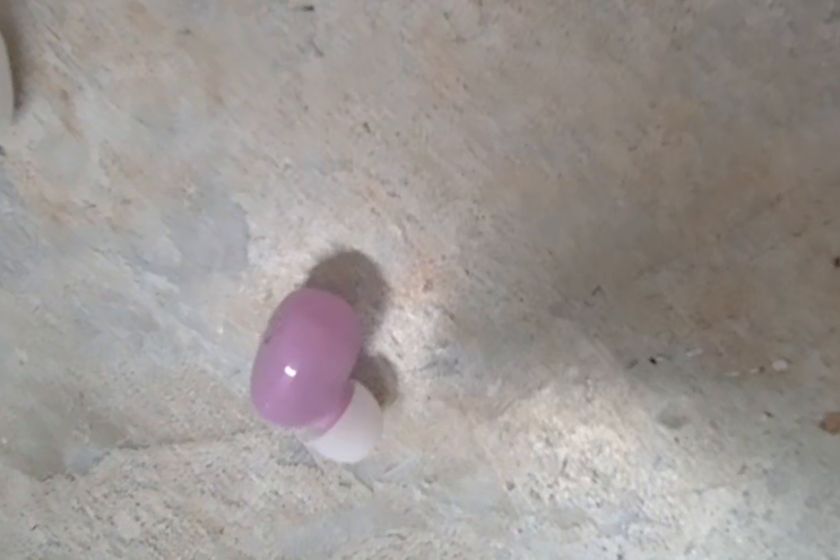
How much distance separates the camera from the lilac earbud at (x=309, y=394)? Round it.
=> I'd estimate 12 centimeters.
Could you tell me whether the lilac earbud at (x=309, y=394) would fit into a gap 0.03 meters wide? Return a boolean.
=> True
